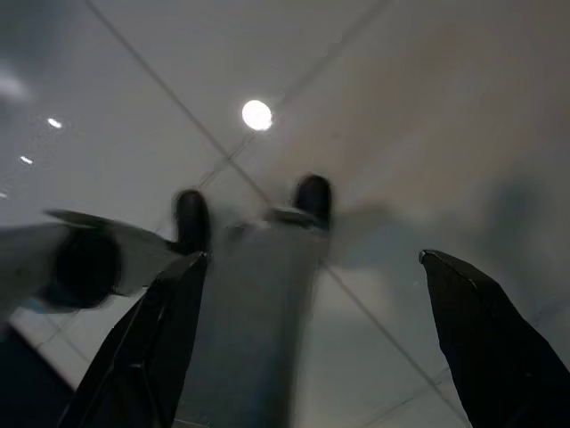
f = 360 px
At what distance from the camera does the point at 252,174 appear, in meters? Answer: About 0.662 m.
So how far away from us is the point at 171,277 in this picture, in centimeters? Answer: About 9.1 cm.
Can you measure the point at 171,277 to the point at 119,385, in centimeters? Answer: About 2.8 cm.
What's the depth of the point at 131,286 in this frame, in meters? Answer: About 0.426 m.
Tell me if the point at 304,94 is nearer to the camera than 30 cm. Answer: No.
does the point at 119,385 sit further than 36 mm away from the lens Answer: Yes.
